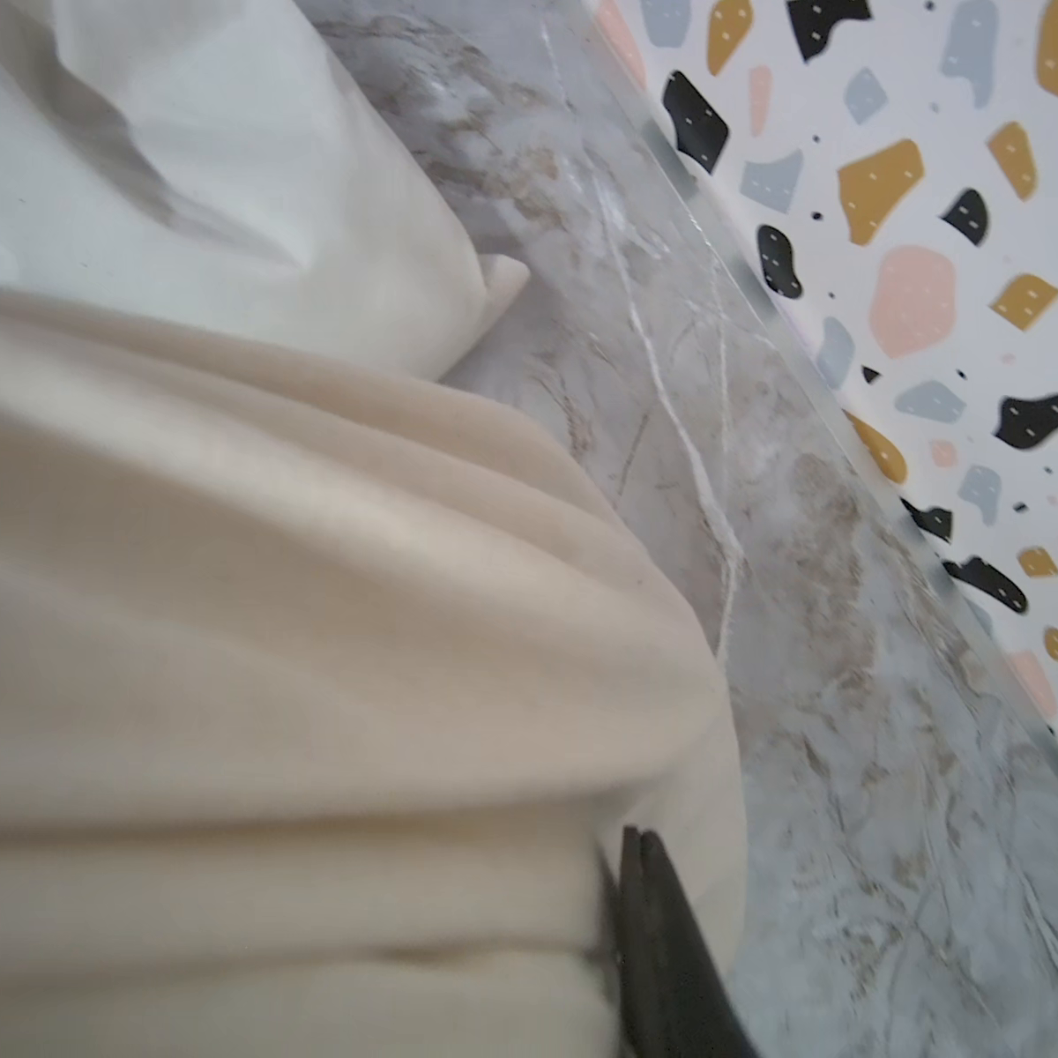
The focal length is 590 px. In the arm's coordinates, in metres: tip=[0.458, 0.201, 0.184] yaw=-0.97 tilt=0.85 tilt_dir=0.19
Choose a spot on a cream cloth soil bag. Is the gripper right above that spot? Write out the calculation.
Cream cloth soil bag: at (137, 156)
Where the gripper would land: (612, 863)
Gap right in the picture ≈ -0.113 m
Gap up in the picture ≈ 0.162 m
Picture right, in the arm's axes = (cos(yaw), sin(yaw)) = (cos(-0.97), sin(-0.97)) = (0.565, -0.825)
Picture up, in the arm's axes = (-sin(yaw), cos(yaw)) = (0.825, 0.565)
Move = gap right × picture right + gap up × picture up = -0.113 × (0.565, -0.825) + 0.162 × (0.825, 0.565) = (0.070, 0.185) m
Target = tip + move = (0.458, 0.201) + (0.070, 0.185) = (0.528, 0.386) m
Distance to move = √(0.070² + 0.185²) = 0.198 m
Lined up (within 0.02 m)? 0.198 ≥ 0.02, so no
